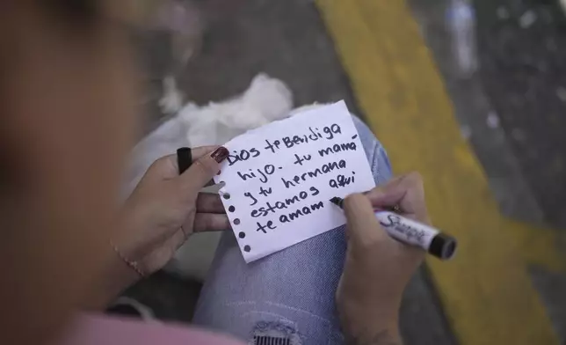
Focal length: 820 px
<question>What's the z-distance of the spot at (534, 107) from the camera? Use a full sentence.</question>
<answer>The image puts the spot at (534, 107) at a depth of 105.7 centimeters.</answer>
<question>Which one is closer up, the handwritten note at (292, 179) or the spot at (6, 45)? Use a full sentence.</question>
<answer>In the depth comparison of the handwritten note at (292, 179) and the spot at (6, 45), the closer one is the spot at (6, 45).</answer>
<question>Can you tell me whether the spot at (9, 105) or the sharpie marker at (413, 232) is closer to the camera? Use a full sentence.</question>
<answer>When the spot at (9, 105) and the sharpie marker at (413, 232) are compared by distance to the camera, the closer is the spot at (9, 105).</answer>
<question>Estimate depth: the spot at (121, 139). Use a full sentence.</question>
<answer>The estimated depth of the spot at (121, 139) from the camera is 44.5 centimeters.</answer>
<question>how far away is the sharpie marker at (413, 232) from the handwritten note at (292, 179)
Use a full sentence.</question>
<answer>A string stretched from the handwritten note at (292, 179) to the sharpie marker at (413, 232) would measure 14.8 centimeters.</answer>
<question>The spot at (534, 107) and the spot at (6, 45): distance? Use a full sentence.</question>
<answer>Taking depth into account, the spot at (534, 107) and the spot at (6, 45) are 79.2 centimeters apart.</answer>
